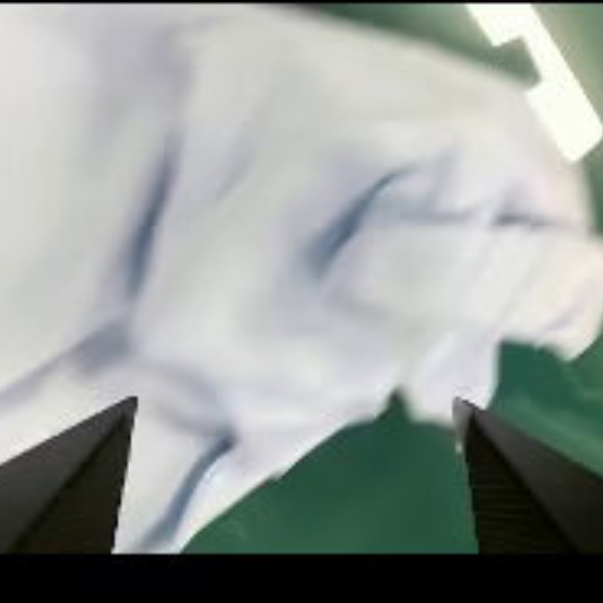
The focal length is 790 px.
The camera sees the spot at pixel (x=240, y=162) at a depth of 0.304 m.
The spot at pixel (x=234, y=290) lies at roughly 0.314 m from the camera.
By my estimate, the spot at pixel (x=326, y=93) is 0.306 m from the camera.
